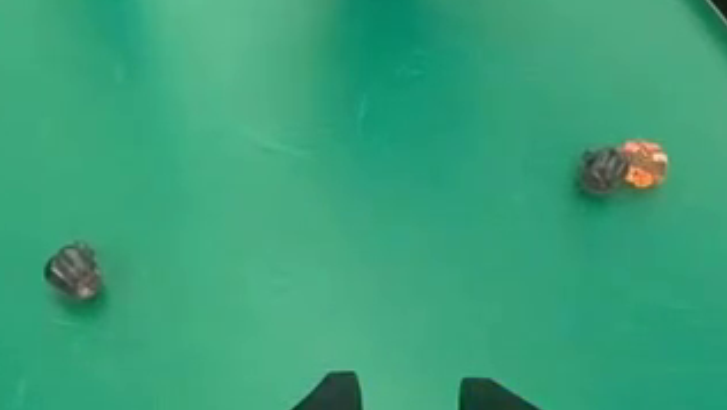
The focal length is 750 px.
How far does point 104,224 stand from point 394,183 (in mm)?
130

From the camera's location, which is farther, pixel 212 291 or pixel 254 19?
pixel 254 19

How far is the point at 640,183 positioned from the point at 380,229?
127 mm

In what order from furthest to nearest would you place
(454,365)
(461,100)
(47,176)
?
(461,100) → (47,176) → (454,365)

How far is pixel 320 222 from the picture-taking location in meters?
0.331

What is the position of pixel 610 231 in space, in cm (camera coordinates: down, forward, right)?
(1.3, 34.2, 11.2)

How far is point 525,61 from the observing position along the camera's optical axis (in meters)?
0.413

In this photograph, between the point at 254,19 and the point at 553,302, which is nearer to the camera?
the point at 553,302

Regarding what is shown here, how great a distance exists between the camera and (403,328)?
0.300 m

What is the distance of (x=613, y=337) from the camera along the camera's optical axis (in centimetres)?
30.5

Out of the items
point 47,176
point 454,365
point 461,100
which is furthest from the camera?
point 461,100

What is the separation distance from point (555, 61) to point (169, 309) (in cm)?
24.8

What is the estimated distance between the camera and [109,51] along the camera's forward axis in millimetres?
389

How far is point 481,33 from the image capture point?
425 mm

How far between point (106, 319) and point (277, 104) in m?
0.139

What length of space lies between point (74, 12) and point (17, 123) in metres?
0.084

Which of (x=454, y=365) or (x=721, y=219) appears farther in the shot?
(x=721, y=219)

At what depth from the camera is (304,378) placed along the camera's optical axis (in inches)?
11.07

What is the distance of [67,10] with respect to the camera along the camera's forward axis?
0.407 m

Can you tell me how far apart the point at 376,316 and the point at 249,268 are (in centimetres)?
5.7

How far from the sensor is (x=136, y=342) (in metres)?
0.285

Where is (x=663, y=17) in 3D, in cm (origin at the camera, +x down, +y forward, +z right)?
(-10.8, 45.0, 17.4)

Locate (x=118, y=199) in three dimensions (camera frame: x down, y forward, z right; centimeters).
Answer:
(-0.2, 32.9, -10.8)
